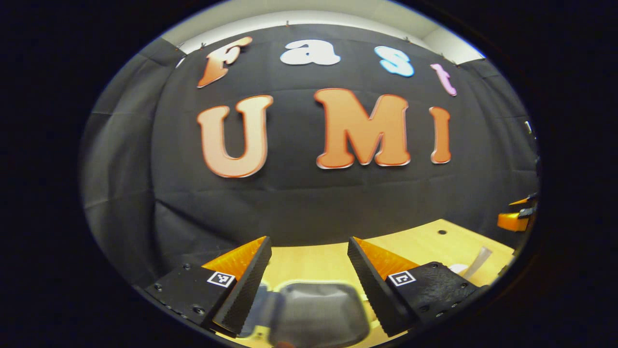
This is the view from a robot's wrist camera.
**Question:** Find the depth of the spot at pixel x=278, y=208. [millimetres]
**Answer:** 554 millimetres

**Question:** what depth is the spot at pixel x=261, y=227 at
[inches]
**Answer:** 22.7 inches

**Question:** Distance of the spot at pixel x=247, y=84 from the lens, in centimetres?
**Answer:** 41.9 centimetres

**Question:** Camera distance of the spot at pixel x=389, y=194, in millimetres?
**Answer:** 557 millimetres

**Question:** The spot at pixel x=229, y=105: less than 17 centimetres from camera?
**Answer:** No

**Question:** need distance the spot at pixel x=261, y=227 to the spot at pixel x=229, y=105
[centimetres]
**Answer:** 54.3 centimetres

